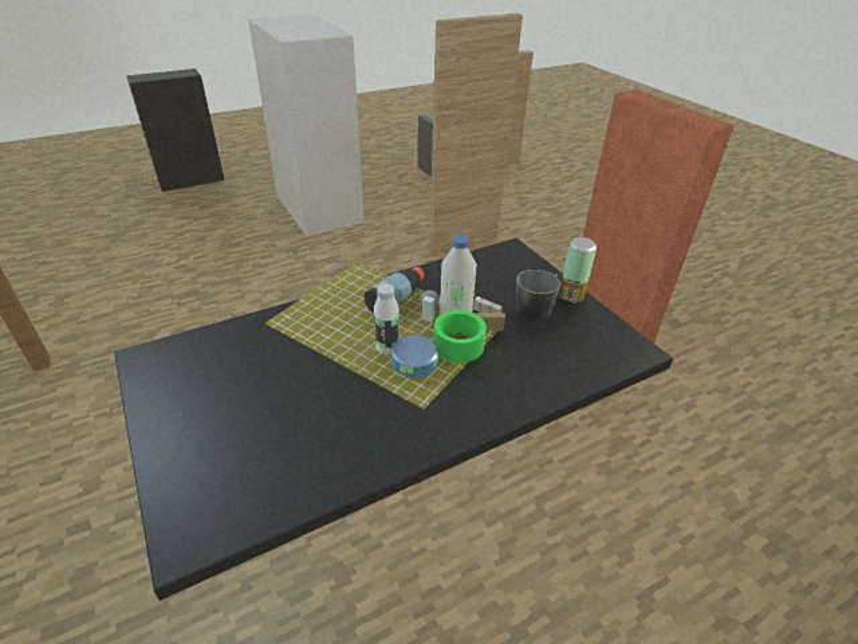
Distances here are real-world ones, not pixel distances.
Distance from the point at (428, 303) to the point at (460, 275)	10 cm
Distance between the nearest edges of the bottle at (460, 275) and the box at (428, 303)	1 cm
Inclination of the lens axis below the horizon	39°
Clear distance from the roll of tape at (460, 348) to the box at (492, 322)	1 cm
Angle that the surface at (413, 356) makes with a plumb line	89°
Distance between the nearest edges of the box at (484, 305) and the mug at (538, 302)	4 cm
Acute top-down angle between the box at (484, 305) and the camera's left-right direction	35°
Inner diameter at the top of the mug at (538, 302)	8 cm
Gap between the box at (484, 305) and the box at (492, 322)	2 cm
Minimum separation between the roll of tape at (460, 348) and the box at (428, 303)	4 cm
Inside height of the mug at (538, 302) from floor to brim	6 cm
